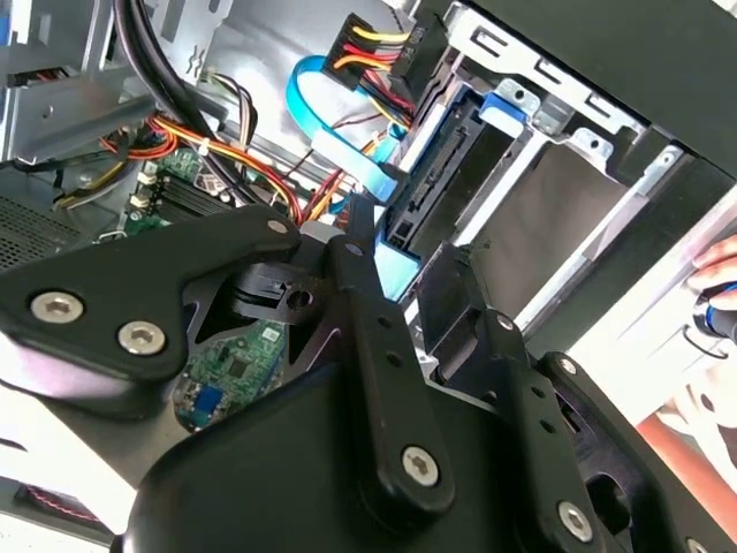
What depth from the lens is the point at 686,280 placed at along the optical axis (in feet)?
1.231

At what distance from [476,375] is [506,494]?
38 mm

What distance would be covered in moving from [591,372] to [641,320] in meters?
0.068

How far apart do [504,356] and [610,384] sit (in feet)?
1.300

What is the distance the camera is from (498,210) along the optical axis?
34.3 cm

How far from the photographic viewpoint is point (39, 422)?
0.208 ft

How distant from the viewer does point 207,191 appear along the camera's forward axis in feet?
1.109

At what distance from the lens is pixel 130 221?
359 millimetres

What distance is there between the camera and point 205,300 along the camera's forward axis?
91 millimetres

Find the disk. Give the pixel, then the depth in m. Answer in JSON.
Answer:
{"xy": [443, 174], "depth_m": 0.189}

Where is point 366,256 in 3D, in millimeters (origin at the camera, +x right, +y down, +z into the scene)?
(0, -4, 113)

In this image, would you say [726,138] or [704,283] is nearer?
[726,138]

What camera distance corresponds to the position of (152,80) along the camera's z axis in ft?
0.700

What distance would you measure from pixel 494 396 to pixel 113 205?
0.363m

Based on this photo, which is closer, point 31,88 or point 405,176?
point 405,176

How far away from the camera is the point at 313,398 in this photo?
75 millimetres

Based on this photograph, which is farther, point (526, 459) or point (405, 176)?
point (405, 176)

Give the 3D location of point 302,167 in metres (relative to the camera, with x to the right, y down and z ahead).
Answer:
(-0.049, -0.081, 0.348)
